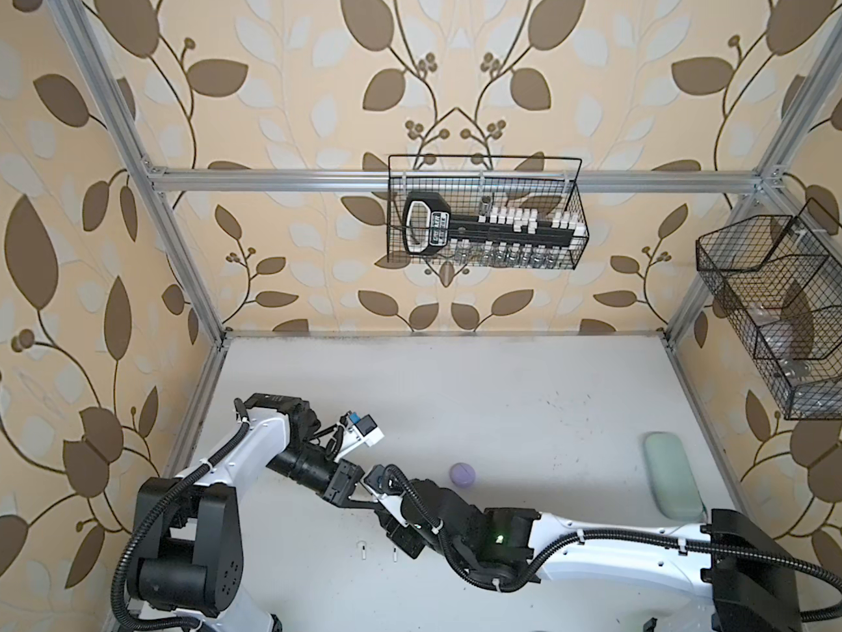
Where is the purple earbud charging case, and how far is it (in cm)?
(461, 474), 96.7 cm
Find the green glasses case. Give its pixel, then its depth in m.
(675, 487), 0.939 m
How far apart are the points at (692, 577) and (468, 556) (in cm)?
23.3
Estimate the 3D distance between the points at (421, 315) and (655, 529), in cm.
83.8
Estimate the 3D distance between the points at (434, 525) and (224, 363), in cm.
83.6
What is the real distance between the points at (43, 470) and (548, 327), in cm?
108.3
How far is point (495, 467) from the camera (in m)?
0.985
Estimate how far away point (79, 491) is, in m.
0.773
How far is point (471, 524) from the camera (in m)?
0.579
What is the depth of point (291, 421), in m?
0.659
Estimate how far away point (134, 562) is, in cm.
46.4
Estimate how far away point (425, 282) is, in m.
1.141
